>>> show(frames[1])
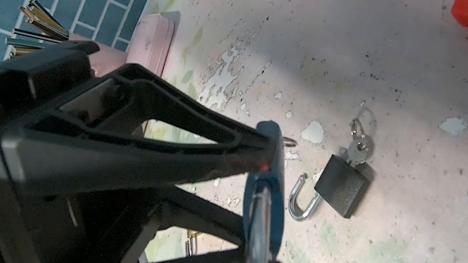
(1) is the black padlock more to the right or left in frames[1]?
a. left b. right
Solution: b.
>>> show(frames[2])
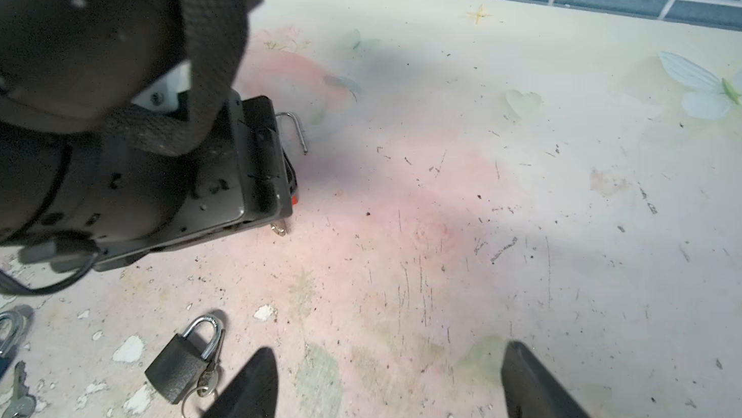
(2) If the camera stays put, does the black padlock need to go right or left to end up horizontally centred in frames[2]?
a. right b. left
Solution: a.
